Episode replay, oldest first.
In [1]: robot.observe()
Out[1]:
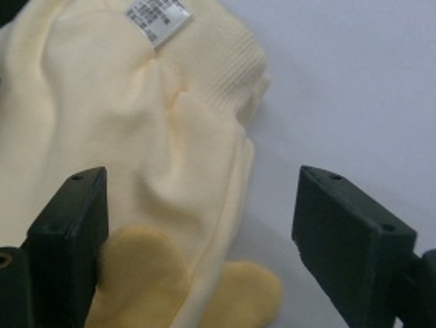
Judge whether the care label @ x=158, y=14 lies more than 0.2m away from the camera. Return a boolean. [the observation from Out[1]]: False
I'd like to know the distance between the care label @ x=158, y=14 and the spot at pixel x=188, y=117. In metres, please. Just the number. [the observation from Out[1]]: 0.048
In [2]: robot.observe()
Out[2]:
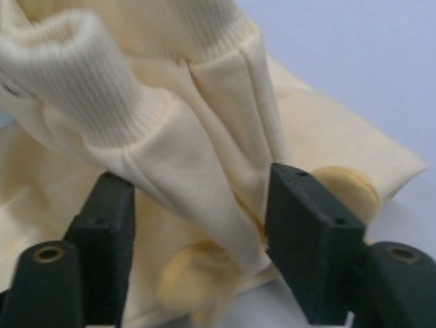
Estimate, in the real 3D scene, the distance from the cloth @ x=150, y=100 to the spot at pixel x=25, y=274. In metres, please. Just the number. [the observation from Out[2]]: 0.048
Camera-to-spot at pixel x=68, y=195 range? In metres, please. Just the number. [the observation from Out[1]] 0.072
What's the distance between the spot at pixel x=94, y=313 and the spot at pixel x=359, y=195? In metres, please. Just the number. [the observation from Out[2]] 0.086
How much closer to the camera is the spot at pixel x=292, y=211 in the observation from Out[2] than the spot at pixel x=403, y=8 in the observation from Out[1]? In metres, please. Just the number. 0.099
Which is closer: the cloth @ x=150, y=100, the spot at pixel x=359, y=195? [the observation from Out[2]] cloth @ x=150, y=100
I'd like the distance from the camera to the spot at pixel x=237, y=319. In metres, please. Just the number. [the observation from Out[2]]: 0.151
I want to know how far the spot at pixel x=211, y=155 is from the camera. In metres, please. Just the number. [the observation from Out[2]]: 0.097
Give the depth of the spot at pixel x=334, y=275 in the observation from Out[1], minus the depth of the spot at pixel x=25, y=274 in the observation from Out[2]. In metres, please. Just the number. 0.027
